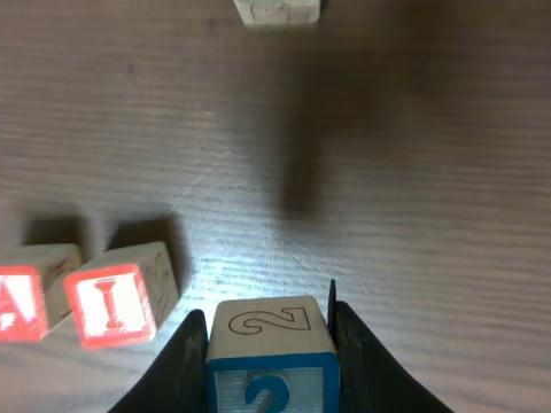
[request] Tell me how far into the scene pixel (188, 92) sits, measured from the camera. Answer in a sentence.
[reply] The camera is 6.0 in from pixel (188, 92).
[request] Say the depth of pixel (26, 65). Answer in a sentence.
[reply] I'd say 6.0 in.
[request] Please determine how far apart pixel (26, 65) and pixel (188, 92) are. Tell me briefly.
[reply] Just about 2.8 in.
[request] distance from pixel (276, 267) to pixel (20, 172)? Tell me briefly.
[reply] About 4.8 in, straight-line.
